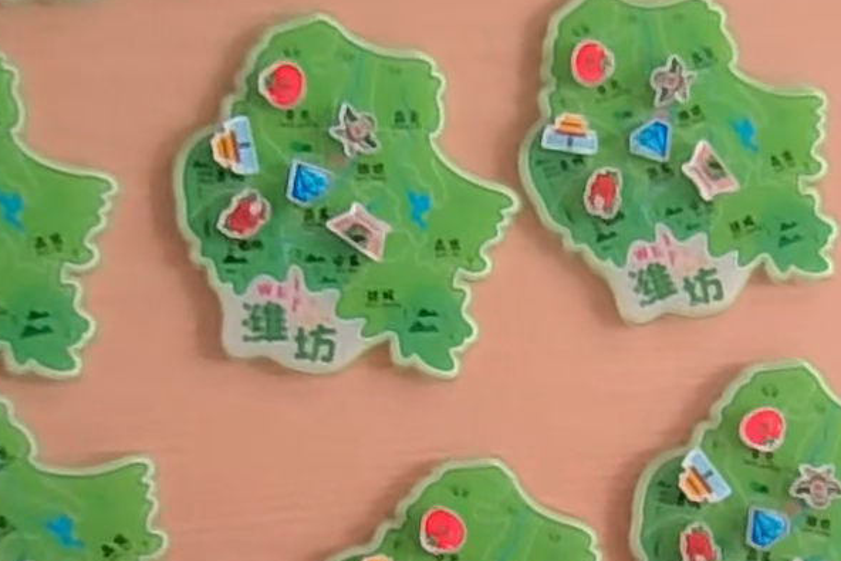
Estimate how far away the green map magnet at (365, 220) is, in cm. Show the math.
Edge pixels: (320, 15), (320, 373)
Actual size ≈ 11.2 cm
Size in pixels = 373 − 15 = 358 px
Focal length ≈ 970 px
Depth = focal length × actual size / size in pixels = 970 × 11.2 / 358 = 30.3 cm
